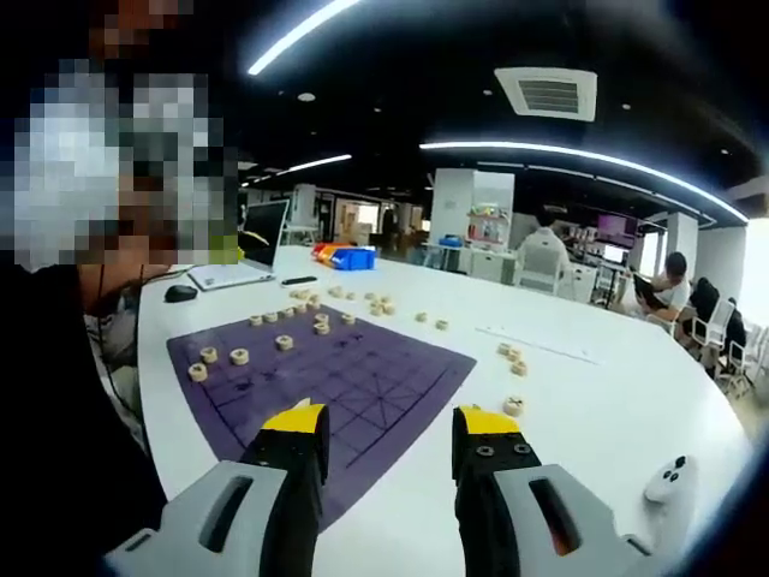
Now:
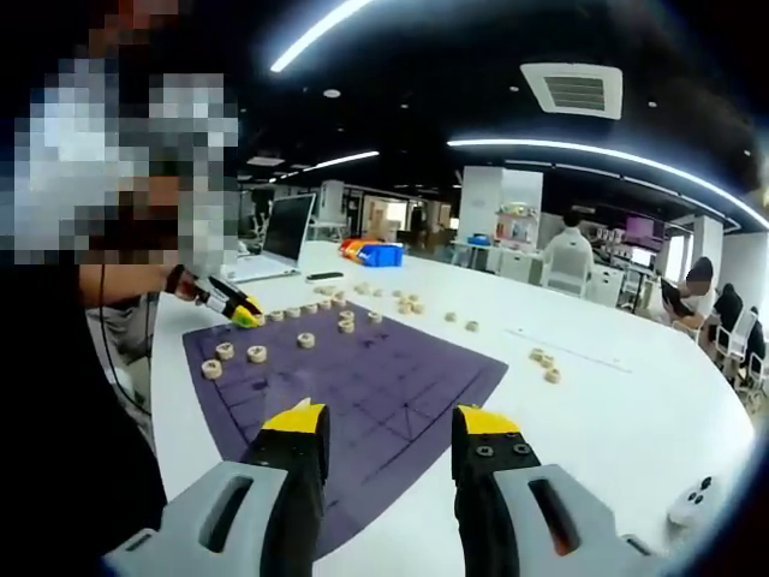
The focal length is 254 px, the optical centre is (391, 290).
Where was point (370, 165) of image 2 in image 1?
[342, 168]
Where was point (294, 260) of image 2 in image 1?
[269, 265]
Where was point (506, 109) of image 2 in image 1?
[479, 113]
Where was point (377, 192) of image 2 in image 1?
[349, 196]
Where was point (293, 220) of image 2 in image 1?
[268, 226]
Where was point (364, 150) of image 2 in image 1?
[337, 154]
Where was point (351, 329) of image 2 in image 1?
[326, 331]
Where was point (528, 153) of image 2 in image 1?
[500, 155]
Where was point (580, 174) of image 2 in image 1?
[553, 175]
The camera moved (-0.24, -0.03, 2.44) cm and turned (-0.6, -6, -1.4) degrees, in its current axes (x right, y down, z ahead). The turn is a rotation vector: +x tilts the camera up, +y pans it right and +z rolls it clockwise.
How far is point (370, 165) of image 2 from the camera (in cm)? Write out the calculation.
In image 1: (342, 168)
Lens distortion: too large to triangulate
Depth by eye ≈ 509.0 cm
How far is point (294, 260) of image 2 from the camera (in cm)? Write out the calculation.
In image 1: (269, 265)
Lens distortion: too large to triangulate
Depth by eye ≈ 77.0 cm
